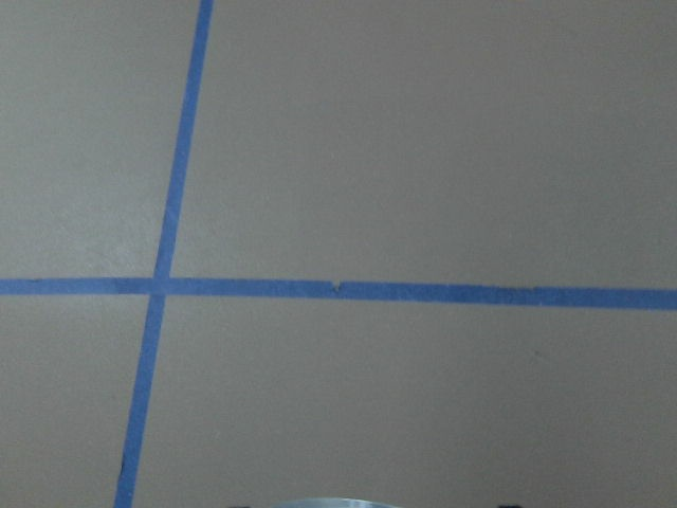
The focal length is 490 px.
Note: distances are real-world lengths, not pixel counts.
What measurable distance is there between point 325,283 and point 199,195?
9.7 cm

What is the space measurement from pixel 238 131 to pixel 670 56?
0.255m

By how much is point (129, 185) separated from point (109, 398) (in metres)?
0.128

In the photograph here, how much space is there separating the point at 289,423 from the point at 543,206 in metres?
0.174

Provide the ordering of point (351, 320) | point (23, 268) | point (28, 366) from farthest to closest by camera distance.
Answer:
1. point (23, 268)
2. point (28, 366)
3. point (351, 320)

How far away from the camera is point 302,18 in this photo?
0.326m

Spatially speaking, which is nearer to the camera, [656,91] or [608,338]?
[608,338]

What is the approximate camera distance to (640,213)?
0.828 ft

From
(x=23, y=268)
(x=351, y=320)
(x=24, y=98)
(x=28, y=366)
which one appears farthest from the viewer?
(x=24, y=98)

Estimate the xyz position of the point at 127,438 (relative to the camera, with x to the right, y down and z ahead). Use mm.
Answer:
(-111, 96, 258)

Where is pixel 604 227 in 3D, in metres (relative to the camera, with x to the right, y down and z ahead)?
(0.137, -0.015, 0.253)

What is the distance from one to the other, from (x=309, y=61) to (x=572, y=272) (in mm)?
202

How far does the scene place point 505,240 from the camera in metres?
0.259

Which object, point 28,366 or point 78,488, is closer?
point 78,488

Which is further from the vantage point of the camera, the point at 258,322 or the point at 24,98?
the point at 24,98

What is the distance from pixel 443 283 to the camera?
10.12 inches

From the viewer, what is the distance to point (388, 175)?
282 mm

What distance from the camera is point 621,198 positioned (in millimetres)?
256

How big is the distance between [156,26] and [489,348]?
30.7 cm

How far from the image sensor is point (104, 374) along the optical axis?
27.1cm

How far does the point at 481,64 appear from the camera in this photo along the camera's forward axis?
11.58 inches

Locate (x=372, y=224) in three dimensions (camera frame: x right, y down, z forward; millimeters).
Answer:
(19, -17, 274)

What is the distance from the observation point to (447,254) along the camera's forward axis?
10.30 inches
